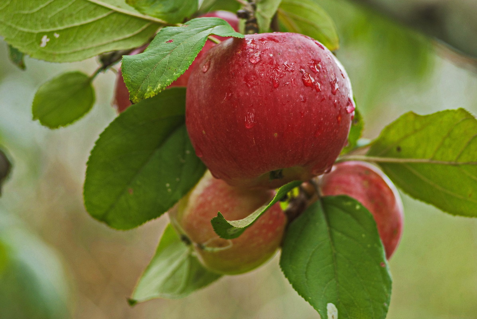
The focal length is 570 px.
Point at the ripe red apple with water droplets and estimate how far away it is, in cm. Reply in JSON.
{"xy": [268, 109], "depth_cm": 22.9}
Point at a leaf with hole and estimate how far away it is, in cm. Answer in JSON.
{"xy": [169, 55], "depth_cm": 21.7}
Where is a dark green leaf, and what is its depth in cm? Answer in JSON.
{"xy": [142, 163], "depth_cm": 28.0}
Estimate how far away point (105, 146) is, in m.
0.275
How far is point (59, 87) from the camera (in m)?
0.318
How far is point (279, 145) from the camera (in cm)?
23.3
